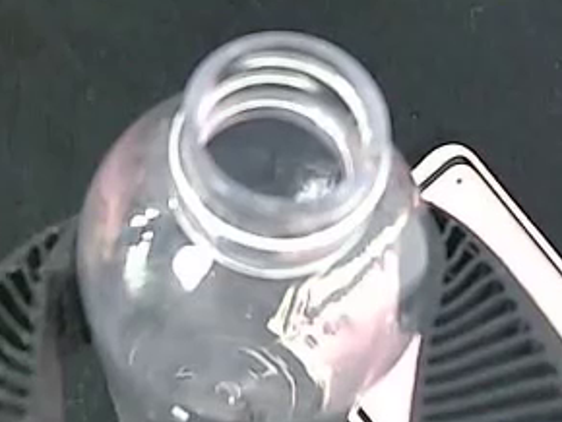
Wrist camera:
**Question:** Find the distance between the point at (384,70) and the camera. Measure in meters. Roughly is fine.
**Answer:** 0.26 m

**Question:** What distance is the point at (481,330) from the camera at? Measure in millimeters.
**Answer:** 110 mm

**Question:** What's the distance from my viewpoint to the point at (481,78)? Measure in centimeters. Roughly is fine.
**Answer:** 27 cm

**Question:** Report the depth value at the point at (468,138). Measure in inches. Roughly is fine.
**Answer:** 10 in

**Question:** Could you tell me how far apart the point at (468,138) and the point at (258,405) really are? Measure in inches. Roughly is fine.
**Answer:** 7 in

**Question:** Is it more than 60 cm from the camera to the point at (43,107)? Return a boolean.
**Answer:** False

